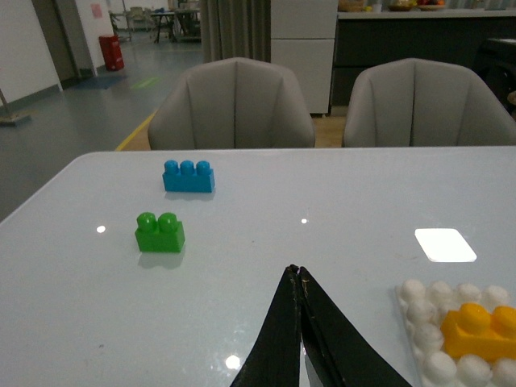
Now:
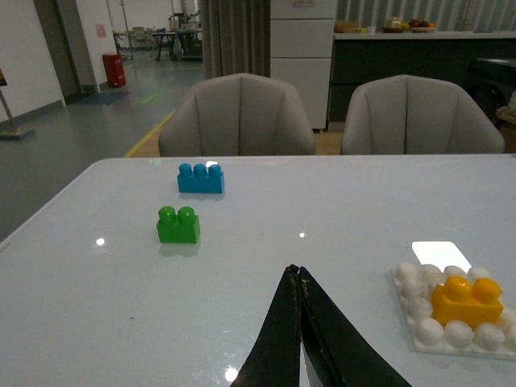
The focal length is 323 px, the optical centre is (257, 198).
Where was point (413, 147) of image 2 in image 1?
[420, 137]
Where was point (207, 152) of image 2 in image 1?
[200, 145]
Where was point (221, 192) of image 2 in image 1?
[210, 191]
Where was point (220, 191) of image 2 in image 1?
[209, 190]
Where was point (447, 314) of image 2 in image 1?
[461, 347]
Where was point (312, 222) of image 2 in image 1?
[309, 227]
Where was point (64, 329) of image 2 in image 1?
[24, 358]
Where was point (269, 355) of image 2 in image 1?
on the gripper
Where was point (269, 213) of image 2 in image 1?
[262, 215]
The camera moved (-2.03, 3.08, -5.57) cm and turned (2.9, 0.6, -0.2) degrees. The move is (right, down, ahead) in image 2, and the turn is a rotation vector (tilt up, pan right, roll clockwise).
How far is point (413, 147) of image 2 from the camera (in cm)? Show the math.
Same point in image 1: (420, 137)
Lens distortion: small
Corrected for the turn = (420, 137) rotated by (-2.9, -0.6, 0.2) degrees = (415, 155)
Disparity in y = 155 - 147 = 8 px, too small to triangulate
Estimated depth ≈ 98.1 cm
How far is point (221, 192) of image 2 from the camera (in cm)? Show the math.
Same point in image 1: (210, 191)
Lens distortion: small
Corrected for the turn = (210, 191) rotated by (-2.9, -0.6, 0.2) degrees = (207, 207)
Disparity in y = 207 - 192 = 15 px
Pixels from centre = 207 - 198 = 9 px
Depth = (focal length · move down - pixels from centre · move ahead) / disparity = (323 · 3.08 - 9 · (-5.57)) / 15 = (994.84 - (-50.13)) / 15 = 1044.97 / 15 = 69.7 cm
